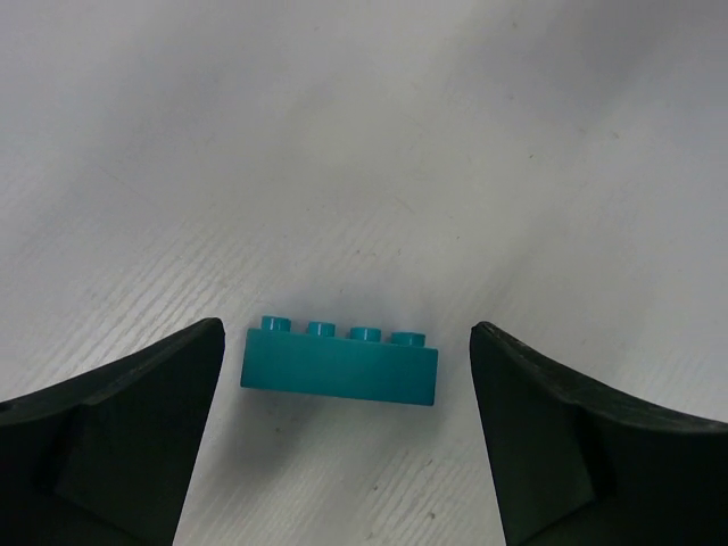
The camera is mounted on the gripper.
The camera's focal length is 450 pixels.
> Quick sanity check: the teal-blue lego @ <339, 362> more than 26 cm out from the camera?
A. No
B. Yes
A. No
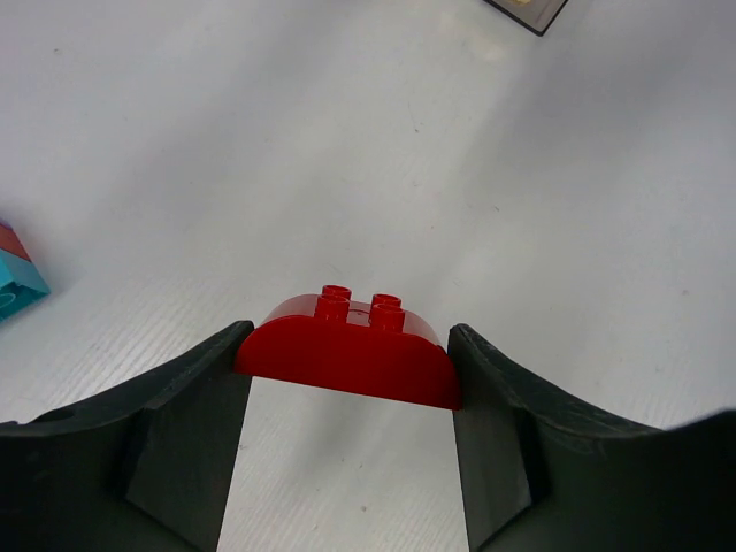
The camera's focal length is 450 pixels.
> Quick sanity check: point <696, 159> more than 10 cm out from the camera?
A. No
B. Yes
B. Yes
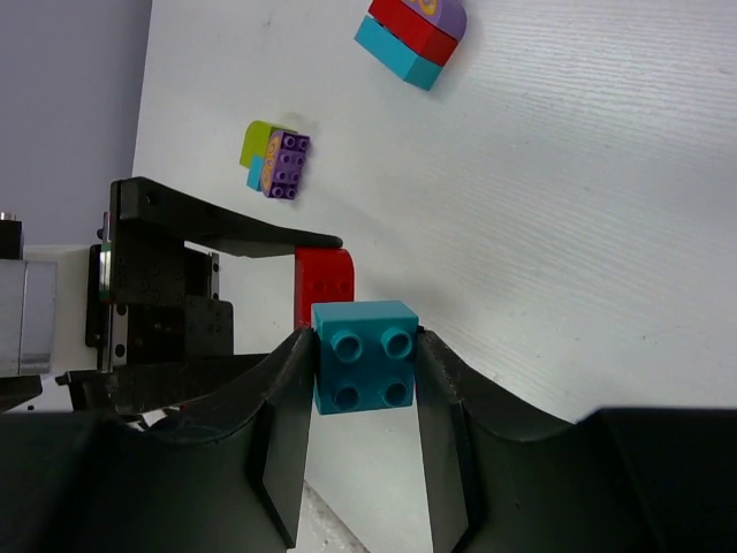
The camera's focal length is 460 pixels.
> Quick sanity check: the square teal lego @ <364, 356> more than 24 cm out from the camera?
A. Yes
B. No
B. No
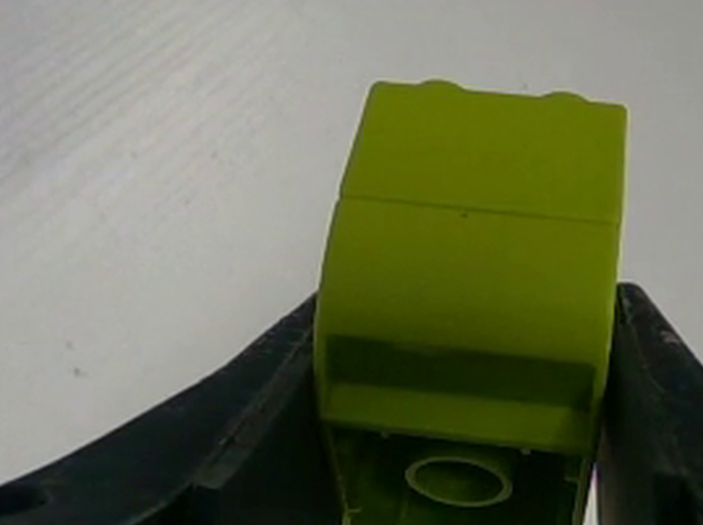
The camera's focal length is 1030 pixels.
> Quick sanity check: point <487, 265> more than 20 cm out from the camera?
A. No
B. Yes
A. No
